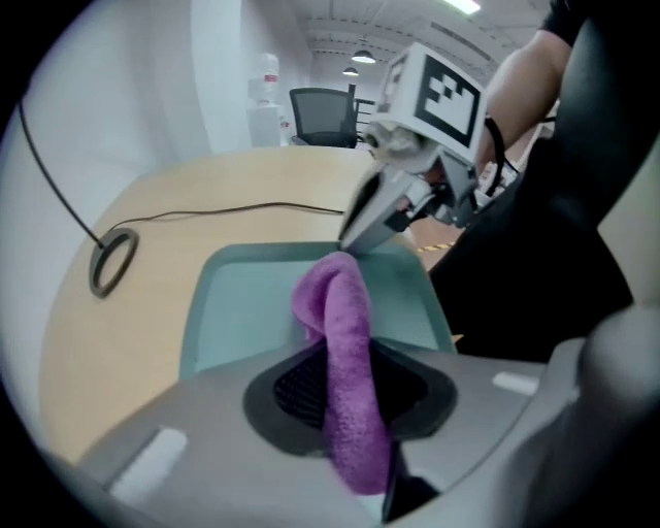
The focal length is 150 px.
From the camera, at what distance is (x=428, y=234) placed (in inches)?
51.40

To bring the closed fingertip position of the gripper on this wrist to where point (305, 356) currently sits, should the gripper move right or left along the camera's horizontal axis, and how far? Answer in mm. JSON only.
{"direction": "left", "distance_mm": 25}

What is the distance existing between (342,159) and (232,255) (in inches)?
13.44

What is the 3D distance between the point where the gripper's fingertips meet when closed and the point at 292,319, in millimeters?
52

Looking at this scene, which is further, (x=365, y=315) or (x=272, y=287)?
(x=272, y=287)

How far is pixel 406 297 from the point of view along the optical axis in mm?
154

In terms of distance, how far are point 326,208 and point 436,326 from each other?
208mm

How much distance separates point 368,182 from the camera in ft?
0.522

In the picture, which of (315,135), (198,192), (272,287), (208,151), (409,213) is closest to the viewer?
(409,213)

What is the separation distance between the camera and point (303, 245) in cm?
16.9

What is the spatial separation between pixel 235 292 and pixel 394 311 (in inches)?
6.34

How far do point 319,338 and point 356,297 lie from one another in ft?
0.131

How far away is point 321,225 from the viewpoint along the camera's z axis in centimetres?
20.8

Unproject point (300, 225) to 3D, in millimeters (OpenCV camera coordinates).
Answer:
(-47, -50, 204)

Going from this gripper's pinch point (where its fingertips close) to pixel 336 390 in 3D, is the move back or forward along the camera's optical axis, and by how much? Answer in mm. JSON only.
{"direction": "back", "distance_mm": 30}

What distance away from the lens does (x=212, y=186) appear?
24.8cm

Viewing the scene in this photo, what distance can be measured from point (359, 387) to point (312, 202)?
0.236 meters

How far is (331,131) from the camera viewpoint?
0.895 meters

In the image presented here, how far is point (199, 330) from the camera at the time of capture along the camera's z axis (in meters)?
0.113

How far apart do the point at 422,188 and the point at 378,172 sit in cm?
5.1

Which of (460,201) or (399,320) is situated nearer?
(460,201)

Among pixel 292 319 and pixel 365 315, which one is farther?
pixel 292 319

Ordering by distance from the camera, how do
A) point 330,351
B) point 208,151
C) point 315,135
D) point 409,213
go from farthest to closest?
point 315,135, point 208,151, point 409,213, point 330,351

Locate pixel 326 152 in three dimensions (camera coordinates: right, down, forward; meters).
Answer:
(-0.023, -0.297, 0.365)

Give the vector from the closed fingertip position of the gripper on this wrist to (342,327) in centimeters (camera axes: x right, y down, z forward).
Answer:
(-0.2, -0.8, -0.8)

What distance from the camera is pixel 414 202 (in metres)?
0.119

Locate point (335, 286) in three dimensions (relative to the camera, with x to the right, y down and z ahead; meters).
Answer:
(0.001, 0.018, 0.115)
